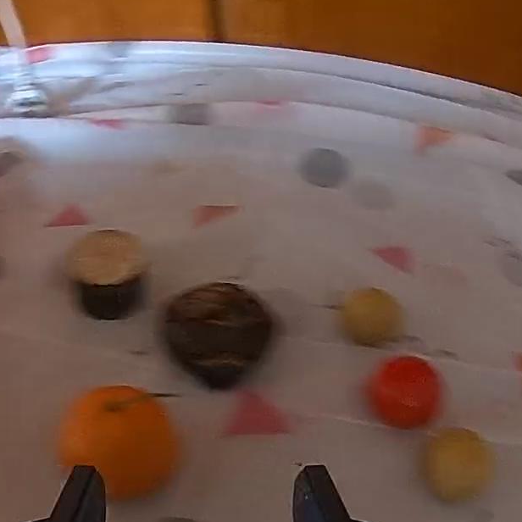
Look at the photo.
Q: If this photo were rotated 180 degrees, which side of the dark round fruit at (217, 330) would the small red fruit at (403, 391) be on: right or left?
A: Left.
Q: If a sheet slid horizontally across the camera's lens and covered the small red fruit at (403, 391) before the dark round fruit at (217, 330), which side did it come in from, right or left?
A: Right.
